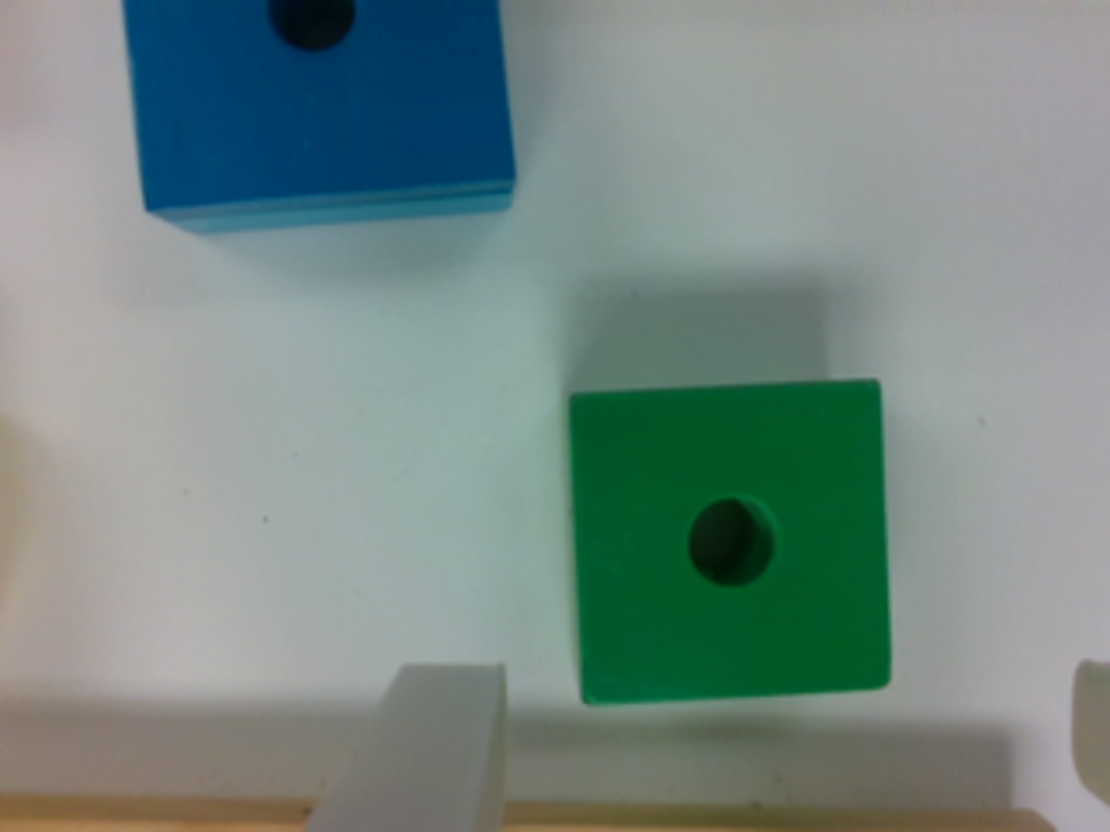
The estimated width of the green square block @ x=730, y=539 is 6 cm.
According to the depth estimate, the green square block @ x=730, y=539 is 23 cm from the camera.
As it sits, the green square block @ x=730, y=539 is 3 cm tall.
